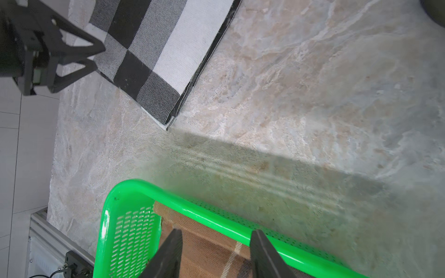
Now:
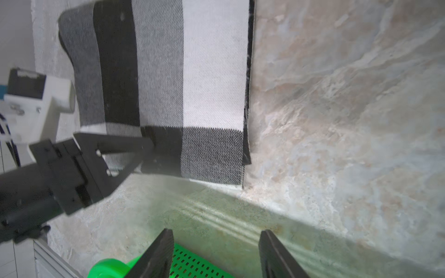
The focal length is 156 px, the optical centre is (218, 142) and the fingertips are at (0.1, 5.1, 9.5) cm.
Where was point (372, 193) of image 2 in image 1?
[330, 126]
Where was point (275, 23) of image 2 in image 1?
[262, 13]
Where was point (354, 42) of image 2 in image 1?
[313, 24]
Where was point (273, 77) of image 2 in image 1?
[260, 49]
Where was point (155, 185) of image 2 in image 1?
[163, 143]
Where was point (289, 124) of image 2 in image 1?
[272, 82]
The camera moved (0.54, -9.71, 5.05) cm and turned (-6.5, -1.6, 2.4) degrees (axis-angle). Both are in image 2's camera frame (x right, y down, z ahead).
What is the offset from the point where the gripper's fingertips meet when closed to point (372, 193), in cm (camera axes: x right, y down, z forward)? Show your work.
Match in image 1: (330, 126)
Lens distortion: small
Without the rotation = (330, 126) rotated by (6.5, 1.6, -2.4) degrees = (338, 102)
Parallax in y = 102 - 193 = -91 px
Pixels from centre = 102 - 142 = -40 px
Depth = (focal length * move down - pixels from centre * move ahead) / parallax = (156 * (-9.71) - (-40) * 5.05) / (-91) = (-1514.76 - (-202)) / (-91) = -1312.76 / (-91) = 14.4 cm
Right of the camera: about 14.3 cm
Down from the camera: about 4.4 cm
Offset = (right, down, depth) - fingertips = (14.3, 4.4, 14.4) - (0.1, 5.1, 9.5) = (14.2, -0.7, 4.9) cm
Is that point where the fingertips would close? no
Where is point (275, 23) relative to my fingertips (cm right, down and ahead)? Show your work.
Match in image 1: (262, 13)
Lens distortion: small, but non-square pixels can throw off triangulation
Depth: about 16.8 cm
Right of the camera: about 6.2 cm
Down from the camera: about -12.0 cm
Offset = (right, down, depth) - fingertips = (6.2, -12.0, 16.8) - (0.1, 5.1, 9.5) = (6.1, -17.1, 7.3) cm
Is that point where the fingertips would close? no
